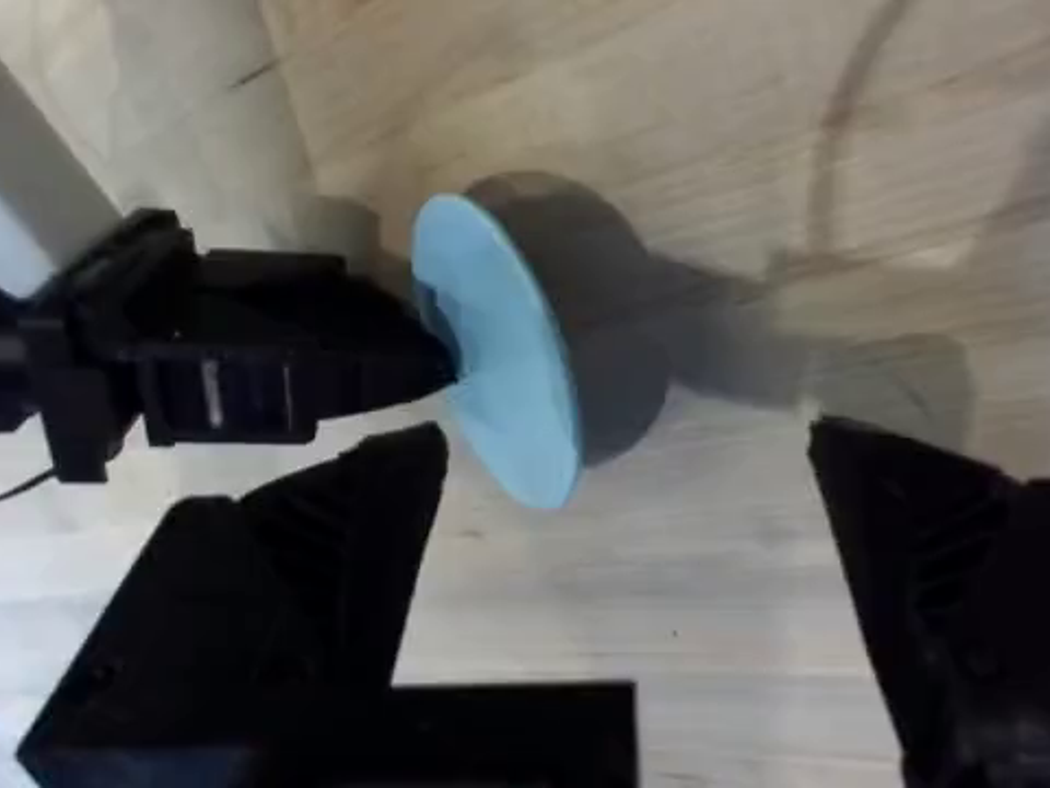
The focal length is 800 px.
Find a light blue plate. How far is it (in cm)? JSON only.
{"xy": [484, 307], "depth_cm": 27.7}
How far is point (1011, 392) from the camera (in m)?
0.234
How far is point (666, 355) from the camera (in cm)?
28.2
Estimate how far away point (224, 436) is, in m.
0.268
